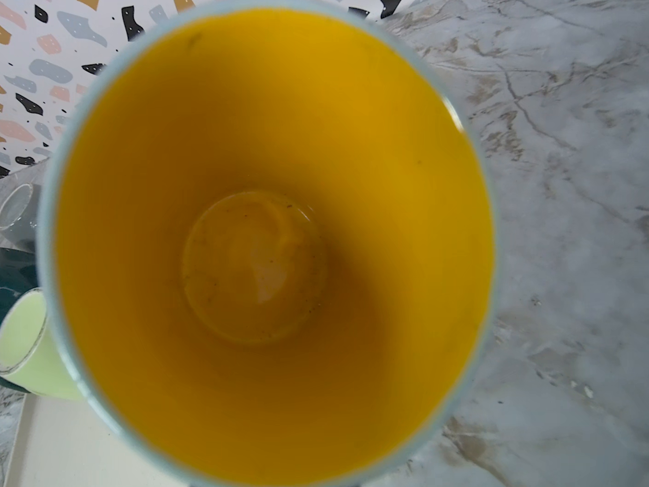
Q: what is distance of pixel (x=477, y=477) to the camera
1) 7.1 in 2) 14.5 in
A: 1)
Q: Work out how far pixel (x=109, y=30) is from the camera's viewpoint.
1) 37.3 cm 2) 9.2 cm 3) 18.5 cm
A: 1)
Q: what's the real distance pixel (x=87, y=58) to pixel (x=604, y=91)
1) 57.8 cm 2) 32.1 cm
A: 1)
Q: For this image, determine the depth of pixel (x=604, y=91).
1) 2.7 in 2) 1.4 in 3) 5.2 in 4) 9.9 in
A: 4)
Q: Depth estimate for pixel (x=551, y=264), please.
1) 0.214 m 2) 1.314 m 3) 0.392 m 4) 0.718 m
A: 1)
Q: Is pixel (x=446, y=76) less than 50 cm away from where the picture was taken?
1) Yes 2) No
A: 1)
